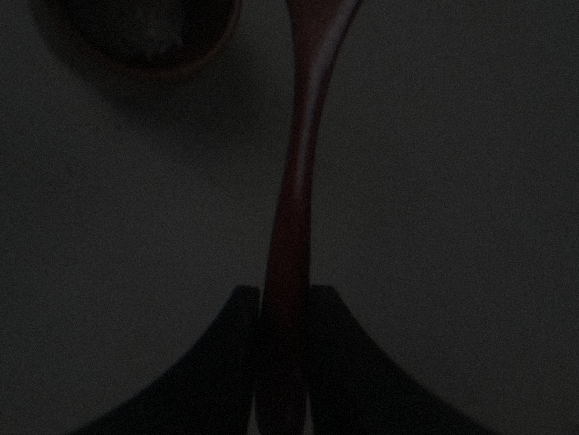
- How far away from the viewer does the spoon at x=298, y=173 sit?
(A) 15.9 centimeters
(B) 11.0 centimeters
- B
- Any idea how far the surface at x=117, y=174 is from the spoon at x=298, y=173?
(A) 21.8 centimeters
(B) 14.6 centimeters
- B
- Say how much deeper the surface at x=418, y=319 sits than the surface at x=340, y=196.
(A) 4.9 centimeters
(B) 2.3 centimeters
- A
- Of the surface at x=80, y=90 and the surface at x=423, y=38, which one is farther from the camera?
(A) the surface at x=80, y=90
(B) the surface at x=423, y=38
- B
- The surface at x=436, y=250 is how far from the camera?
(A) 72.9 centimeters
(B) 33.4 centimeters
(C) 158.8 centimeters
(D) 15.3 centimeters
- B
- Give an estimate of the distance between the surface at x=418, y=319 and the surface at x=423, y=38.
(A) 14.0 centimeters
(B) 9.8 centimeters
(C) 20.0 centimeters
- C
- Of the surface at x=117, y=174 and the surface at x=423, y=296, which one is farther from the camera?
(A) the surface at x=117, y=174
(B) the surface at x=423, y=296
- B
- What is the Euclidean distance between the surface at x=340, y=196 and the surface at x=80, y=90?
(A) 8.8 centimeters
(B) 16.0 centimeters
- B
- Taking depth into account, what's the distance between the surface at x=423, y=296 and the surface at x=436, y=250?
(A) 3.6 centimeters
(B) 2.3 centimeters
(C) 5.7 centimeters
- A
